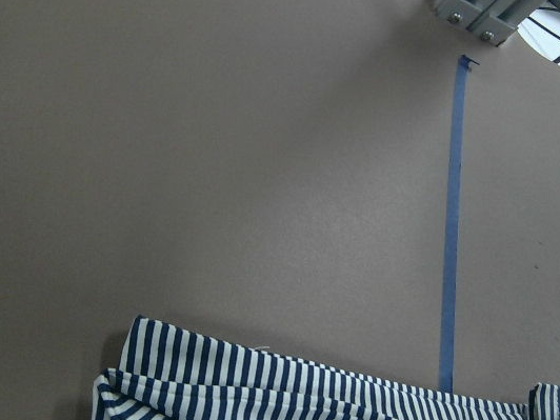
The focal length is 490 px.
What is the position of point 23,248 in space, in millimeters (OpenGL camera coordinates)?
(-117, -18, -224)

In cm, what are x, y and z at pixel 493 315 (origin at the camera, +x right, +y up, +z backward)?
(13.6, -6.7, -30.8)

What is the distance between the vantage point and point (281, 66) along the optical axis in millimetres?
322

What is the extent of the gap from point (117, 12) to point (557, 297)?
342 mm

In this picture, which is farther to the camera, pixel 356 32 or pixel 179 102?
pixel 356 32

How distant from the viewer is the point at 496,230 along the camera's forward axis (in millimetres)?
339

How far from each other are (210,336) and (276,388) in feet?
0.135

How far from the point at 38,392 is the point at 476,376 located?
0.766 feet

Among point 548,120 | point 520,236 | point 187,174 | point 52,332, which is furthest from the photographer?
point 548,120

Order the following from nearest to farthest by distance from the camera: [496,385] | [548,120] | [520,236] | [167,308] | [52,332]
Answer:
1. [52,332]
2. [167,308]
3. [496,385]
4. [520,236]
5. [548,120]

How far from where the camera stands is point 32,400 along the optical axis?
0.203 m

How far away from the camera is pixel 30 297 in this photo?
0.715ft

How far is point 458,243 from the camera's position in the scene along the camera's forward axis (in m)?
0.321

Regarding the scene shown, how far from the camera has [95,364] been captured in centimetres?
21.7

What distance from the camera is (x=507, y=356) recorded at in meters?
0.301

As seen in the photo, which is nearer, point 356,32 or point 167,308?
point 167,308

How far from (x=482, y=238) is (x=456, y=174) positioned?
49 millimetres

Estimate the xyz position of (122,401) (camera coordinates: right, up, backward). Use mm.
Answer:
(-64, -78, -199)

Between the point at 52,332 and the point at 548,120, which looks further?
the point at 548,120

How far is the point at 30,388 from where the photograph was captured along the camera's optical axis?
205 millimetres

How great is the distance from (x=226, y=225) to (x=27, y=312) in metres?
0.102

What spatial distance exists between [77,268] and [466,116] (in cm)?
29.4

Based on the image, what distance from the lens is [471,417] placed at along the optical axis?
262 millimetres
